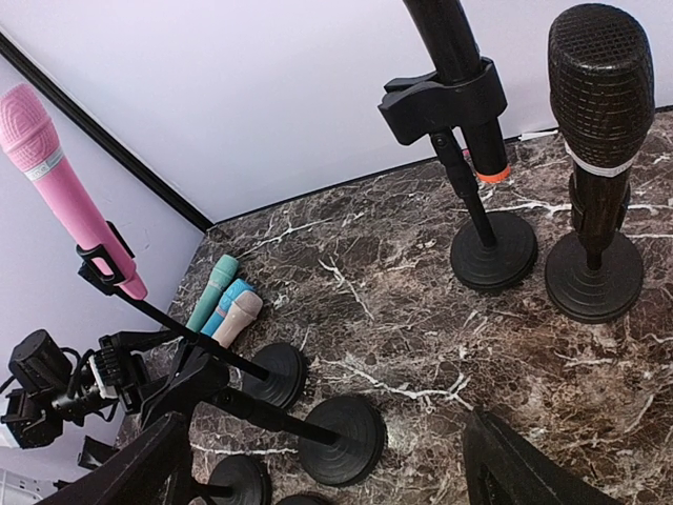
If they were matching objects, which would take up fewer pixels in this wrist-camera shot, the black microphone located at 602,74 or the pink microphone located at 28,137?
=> the pink microphone
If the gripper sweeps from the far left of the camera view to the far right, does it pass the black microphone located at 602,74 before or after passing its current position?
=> after
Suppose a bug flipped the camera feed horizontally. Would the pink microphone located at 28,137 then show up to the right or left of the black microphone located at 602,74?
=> right
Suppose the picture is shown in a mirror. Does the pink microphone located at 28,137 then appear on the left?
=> no
